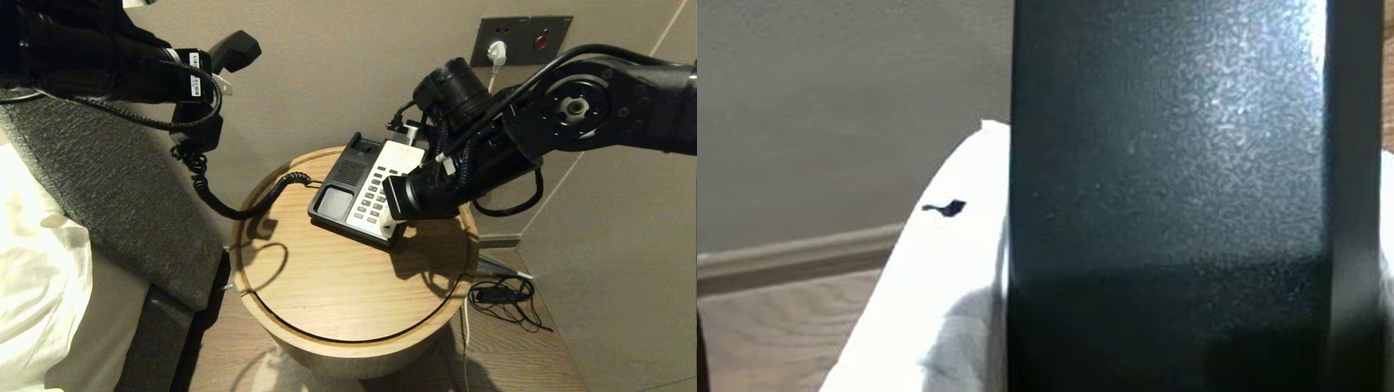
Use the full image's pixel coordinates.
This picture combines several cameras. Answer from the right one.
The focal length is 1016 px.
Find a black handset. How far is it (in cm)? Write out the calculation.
Location: (1199, 111)
Edges: (1014, 156), (1376, 189)
Apparent size = sqrt((1376 - 1014)^2 + (189 - 156)^2) = 364 px
Actual size: about 3.3 cm
Distance from the camera = focal length * actual size / apparent size = 1016 * 3.3 / 364 = 9.2 cm
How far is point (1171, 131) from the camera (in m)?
0.090
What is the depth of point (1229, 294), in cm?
8.8
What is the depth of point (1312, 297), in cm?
8.6
